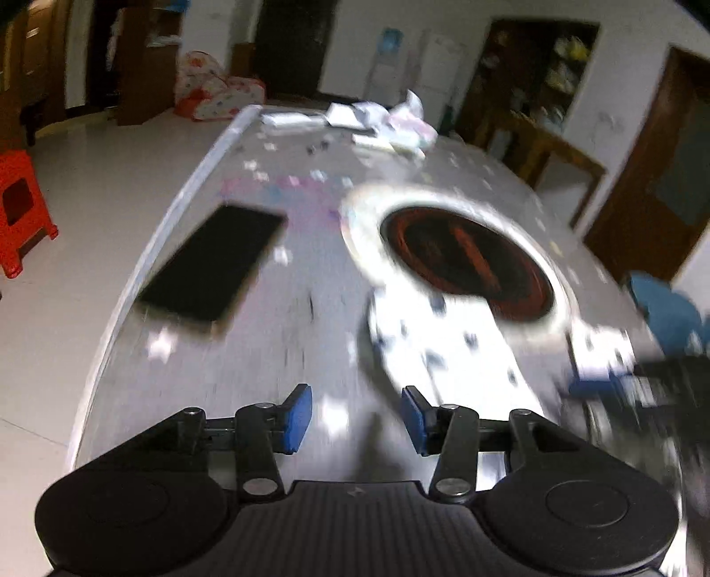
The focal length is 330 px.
Input: Can you tell how far the spot at (488, 94) is from the camera? Use a full sentence.
Output: The distance from the camera to the spot at (488, 94) is 3.36 meters.
Input: Tell me the distance between the black phone seen at (213, 262) and the spot at (138, 100). Use a full sentence.
Output: The straight-line distance between the black phone seen at (213, 262) and the spot at (138, 100) is 3.51 meters.
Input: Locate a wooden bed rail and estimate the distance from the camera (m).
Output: I don't see any wooden bed rail in this image.
Input: Is the spot at (274, 482) further away from the camera than the spot at (492, 79)? Return a boolean.
Output: False
